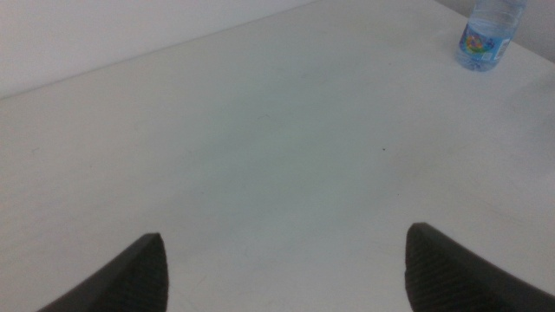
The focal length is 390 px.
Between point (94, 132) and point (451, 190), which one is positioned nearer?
point (451, 190)

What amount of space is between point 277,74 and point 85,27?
0.269 m

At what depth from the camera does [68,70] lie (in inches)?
21.39

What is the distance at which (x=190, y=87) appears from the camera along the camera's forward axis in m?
0.572

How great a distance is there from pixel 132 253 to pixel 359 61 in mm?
573

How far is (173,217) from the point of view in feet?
1.361

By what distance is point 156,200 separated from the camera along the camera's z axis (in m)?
0.430

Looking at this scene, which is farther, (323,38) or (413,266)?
(323,38)

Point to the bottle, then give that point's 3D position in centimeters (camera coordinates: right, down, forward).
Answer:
[487, 35], at (28.6, -16.4, 53.7)

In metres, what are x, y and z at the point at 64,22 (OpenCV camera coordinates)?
(-0.271, -0.170, 0.503)

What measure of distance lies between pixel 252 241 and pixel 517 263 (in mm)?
257

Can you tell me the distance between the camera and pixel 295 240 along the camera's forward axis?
39.6cm

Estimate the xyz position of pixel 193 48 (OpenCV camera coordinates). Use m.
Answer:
(-0.136, -0.174, 0.641)

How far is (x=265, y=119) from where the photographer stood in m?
0.525

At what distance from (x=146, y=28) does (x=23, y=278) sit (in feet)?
1.197

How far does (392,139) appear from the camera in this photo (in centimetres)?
49.7

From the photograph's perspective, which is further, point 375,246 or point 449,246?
point 375,246

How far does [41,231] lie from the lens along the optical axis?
1.318ft
